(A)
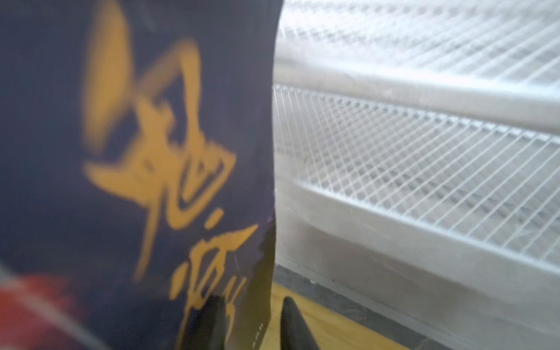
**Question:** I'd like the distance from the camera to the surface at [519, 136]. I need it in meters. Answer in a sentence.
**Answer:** The surface at [519, 136] appears at a camera distance of 0.215 m.

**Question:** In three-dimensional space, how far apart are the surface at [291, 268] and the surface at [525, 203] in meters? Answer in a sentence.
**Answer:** The straight-line distance between the surface at [291, 268] and the surface at [525, 203] is 0.301 m.

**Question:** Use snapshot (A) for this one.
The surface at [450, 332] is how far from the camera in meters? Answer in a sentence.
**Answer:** Measured from the camera, the surface at [450, 332] is 0.379 m away.

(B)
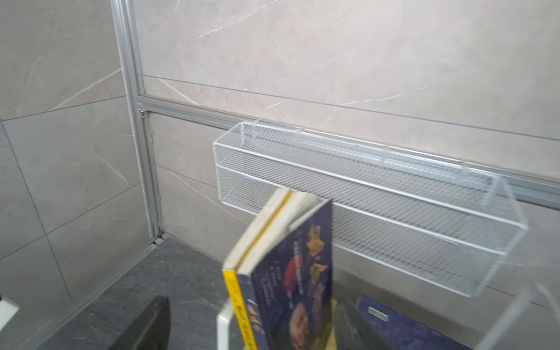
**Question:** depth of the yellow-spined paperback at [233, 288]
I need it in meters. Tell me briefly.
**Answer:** The yellow-spined paperback at [233, 288] sits 0.222 m from the camera.

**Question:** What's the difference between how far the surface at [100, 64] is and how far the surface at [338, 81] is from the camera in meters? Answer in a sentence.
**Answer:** From the camera, the surface at [100, 64] is more distant than the surface at [338, 81] by 0.099 m.

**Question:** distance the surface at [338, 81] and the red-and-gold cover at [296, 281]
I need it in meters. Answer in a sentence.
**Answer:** The red-and-gold cover at [296, 281] lies at a distance from the surface at [338, 81] of about 0.322 m.

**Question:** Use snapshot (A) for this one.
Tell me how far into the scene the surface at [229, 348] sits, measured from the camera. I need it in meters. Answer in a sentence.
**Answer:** The camera sees the surface at [229, 348] at a depth of 0.109 m.

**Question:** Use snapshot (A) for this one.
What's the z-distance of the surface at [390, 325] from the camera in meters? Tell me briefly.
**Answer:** The scene depth at the surface at [390, 325] is 0.387 m.

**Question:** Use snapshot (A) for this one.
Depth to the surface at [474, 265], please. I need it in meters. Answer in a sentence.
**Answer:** The surface at [474, 265] appears at a camera distance of 0.310 m.

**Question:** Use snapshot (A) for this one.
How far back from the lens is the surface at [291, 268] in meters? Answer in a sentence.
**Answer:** As far as I can tell, the surface at [291, 268] is 0.436 m from the camera.

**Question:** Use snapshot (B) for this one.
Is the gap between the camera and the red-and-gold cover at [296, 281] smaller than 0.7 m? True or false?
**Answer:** true

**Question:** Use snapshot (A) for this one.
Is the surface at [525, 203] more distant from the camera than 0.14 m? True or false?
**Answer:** true

